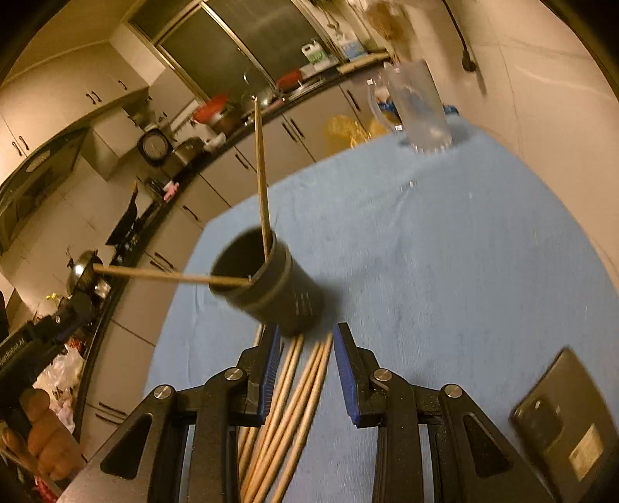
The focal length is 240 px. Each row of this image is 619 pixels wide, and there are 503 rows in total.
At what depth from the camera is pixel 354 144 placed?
0.596m

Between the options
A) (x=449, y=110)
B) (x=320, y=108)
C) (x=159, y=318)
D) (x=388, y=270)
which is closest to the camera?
(x=388, y=270)

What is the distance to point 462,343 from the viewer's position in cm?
15.6

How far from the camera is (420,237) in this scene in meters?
0.240

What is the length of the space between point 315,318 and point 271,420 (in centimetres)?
11.7

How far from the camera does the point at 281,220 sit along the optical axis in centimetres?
41.7

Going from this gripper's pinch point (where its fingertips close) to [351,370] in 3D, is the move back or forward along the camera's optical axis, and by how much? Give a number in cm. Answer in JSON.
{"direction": "back", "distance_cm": 4.5}

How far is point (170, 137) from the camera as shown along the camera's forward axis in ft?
5.399

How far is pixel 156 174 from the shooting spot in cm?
154.2

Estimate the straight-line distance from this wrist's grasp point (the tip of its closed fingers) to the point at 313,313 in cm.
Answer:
11.5

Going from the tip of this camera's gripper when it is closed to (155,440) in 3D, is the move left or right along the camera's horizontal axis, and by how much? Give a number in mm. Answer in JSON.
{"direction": "left", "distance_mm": 43}

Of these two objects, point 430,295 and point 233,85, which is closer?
point 430,295

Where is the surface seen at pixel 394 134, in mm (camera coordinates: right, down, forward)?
(181, -271, 406)

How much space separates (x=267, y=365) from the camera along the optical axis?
0.087 metres

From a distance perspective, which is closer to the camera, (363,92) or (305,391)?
(305,391)

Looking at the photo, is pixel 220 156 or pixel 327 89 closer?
pixel 327 89

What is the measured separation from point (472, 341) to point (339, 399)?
12.4 centimetres

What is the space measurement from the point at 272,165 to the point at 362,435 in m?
1.508

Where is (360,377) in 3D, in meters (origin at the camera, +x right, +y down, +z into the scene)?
(0.021, 0.041, 0.080)

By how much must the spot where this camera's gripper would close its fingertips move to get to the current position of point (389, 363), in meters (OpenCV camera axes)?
(0.071, 0.046, 0.054)

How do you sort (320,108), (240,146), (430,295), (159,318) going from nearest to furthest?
(430,295)
(159,318)
(320,108)
(240,146)

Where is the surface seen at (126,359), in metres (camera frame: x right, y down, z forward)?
(-0.759, 0.390, 0.745)

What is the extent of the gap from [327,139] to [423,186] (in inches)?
19.15

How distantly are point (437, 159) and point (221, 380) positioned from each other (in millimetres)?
384

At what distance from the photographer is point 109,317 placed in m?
0.733

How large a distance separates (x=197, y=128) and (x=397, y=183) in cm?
200.5

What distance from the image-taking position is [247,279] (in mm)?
236
